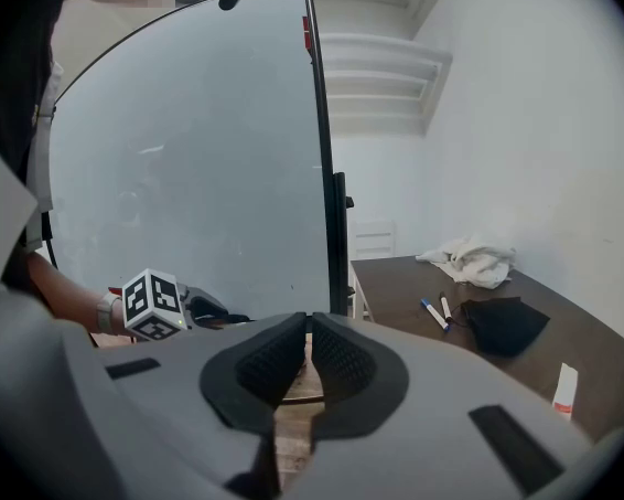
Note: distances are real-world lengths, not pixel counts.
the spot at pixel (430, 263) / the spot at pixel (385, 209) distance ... 75.6 cm
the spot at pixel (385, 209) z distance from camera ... 137.5 cm
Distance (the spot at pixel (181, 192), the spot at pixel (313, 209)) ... 27.5 cm
